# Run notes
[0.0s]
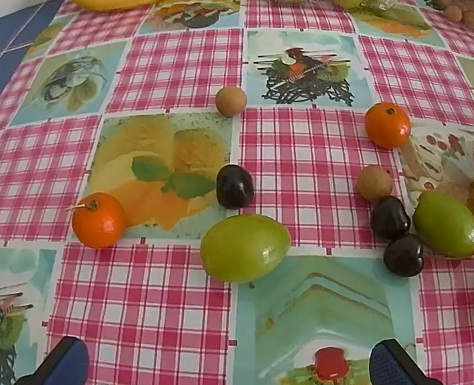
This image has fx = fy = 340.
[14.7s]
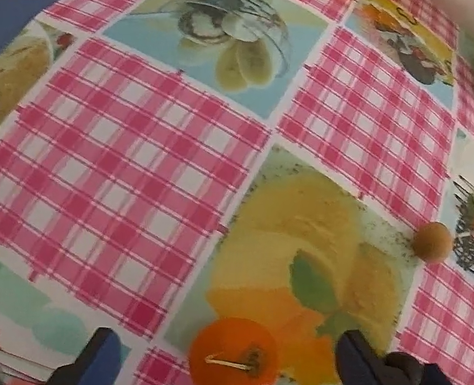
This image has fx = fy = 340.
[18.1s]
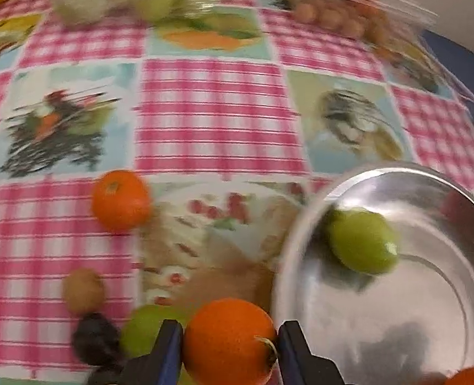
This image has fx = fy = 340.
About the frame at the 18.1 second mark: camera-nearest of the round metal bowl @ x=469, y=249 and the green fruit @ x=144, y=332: the green fruit
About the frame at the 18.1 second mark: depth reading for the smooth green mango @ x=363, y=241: 7.7 inches
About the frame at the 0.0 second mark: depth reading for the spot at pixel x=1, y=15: 19.3 inches
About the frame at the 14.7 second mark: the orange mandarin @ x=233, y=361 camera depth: 4.4 inches
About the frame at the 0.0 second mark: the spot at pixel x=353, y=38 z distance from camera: 13.3 inches
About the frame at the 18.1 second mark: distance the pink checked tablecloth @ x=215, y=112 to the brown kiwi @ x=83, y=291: 6.7 inches
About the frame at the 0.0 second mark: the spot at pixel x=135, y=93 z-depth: 12.0 inches
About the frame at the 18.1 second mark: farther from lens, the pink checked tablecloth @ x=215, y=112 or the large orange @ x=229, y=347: the pink checked tablecloth
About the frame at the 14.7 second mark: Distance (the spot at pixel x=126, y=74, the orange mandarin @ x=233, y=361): 6.2 inches
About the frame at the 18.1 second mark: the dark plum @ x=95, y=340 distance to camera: 5.9 inches
